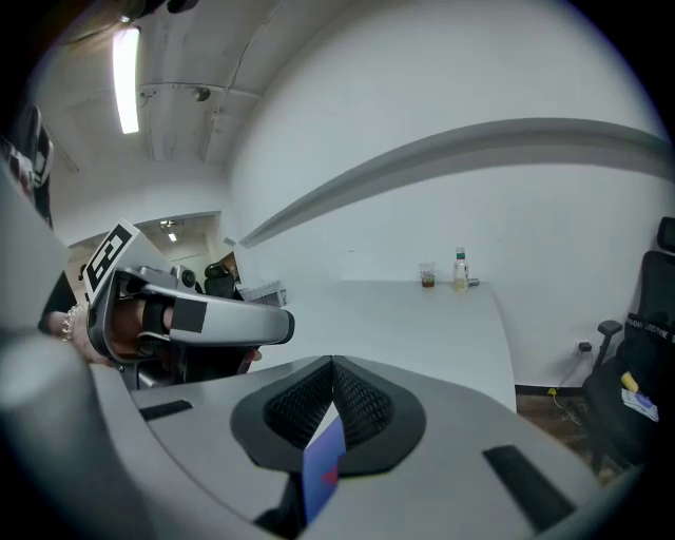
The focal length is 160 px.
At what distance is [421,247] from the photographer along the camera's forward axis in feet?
2.772

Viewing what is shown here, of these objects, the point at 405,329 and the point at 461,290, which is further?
the point at 461,290

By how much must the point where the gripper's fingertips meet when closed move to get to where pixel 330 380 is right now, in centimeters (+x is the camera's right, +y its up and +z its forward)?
(0.3, -1.7, -0.9)

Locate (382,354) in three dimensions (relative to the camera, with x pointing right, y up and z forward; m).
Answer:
(0.119, -0.202, 0.378)

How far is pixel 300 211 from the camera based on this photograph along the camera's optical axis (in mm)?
1456

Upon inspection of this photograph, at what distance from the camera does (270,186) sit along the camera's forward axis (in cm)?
143.5

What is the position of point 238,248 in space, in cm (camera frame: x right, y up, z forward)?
(-168.5, 48.3, 251.5)

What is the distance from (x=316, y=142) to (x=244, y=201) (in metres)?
1.538

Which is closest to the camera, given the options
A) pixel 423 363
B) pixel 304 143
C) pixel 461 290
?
pixel 423 363

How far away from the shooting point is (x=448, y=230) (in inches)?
28.36

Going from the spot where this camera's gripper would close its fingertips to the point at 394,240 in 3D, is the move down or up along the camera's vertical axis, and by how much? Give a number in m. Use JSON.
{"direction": "up", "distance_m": 0.270}

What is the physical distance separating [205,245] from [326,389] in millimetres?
6862

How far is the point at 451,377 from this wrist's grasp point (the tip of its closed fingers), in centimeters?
31.7

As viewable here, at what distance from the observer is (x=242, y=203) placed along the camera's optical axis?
6.564ft

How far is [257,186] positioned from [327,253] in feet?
3.987

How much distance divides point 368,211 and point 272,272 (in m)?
1.643

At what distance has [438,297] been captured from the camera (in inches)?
24.59

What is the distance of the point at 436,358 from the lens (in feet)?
1.036

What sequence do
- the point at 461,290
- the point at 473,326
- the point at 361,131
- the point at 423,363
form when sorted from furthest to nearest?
the point at 361,131 > the point at 461,290 > the point at 473,326 > the point at 423,363

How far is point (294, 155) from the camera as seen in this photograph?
111.0 centimetres

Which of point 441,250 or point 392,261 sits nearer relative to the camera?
point 441,250

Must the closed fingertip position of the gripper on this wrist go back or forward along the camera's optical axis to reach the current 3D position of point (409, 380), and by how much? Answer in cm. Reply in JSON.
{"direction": "back", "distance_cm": 3.8}

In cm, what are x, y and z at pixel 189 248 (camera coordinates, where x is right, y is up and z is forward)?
(-514.8, 97.7, 442.1)

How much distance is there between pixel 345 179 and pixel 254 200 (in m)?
1.318

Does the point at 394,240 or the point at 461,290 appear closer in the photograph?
the point at 461,290

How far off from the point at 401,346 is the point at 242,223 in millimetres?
2579

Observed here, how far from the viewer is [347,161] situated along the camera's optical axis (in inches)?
33.37
